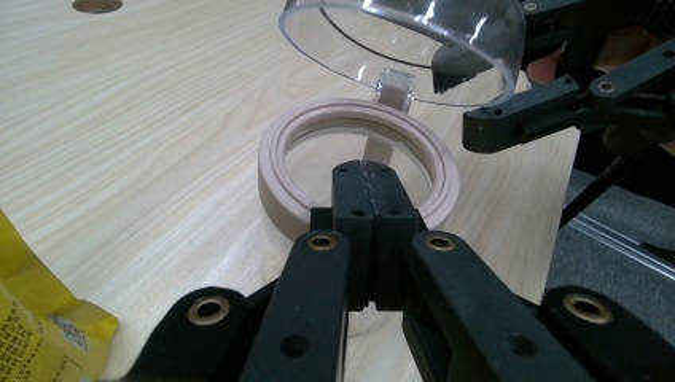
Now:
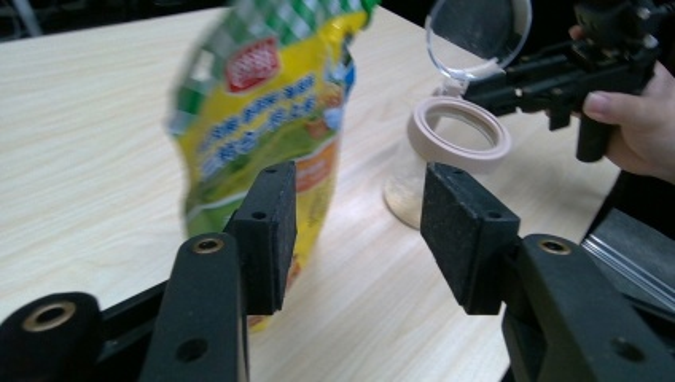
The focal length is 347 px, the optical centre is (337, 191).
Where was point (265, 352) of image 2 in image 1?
out of view
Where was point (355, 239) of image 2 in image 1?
hidden
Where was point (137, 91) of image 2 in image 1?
out of view
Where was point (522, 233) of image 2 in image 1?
hidden
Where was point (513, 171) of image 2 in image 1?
hidden
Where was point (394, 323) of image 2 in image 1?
out of view
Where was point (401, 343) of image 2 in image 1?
out of view
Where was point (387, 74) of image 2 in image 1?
[263, 55]
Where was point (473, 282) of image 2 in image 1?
on the gripper
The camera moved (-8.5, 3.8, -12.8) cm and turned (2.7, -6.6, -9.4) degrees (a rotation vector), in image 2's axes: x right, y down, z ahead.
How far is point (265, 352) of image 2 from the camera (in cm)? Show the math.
Same point in image 1: out of view, so can't triangulate
Depth by eye ≈ 22.5 cm
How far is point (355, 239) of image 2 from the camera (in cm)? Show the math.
Same point in image 1: hidden, so can't triangulate
Depth by eye ≈ 29.7 cm
